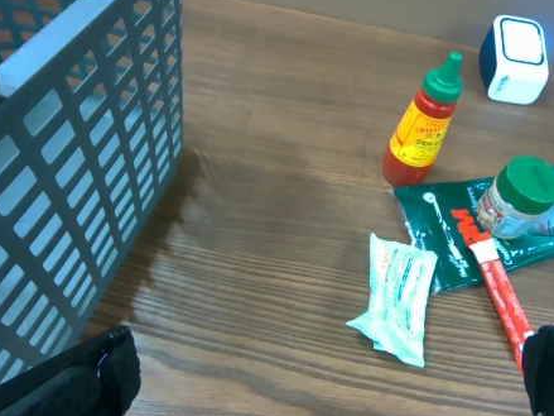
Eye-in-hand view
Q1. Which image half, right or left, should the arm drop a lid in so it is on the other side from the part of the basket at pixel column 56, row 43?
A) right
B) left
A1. A) right

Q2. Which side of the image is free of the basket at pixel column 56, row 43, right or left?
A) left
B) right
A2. B) right

